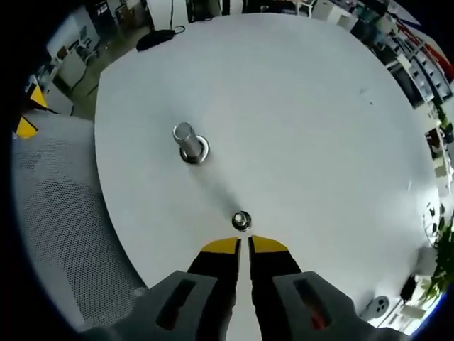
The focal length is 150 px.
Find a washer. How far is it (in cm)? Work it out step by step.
Position in the image: (241, 221)
Edge pixels: (231, 221), (251, 221)
Apparent size = 251 - 231 = 20 px
Actual size: about 2.3 cm
Depth = focal length * actual size / apparent size = 150 * 2.3 / 20 = 17.2 cm
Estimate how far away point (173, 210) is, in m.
0.17
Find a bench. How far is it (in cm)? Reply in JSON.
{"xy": [319, 128], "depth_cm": 20.5}
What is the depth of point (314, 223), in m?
0.17
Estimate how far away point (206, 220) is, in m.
0.17
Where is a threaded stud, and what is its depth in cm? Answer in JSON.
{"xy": [186, 140], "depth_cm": 12.5}
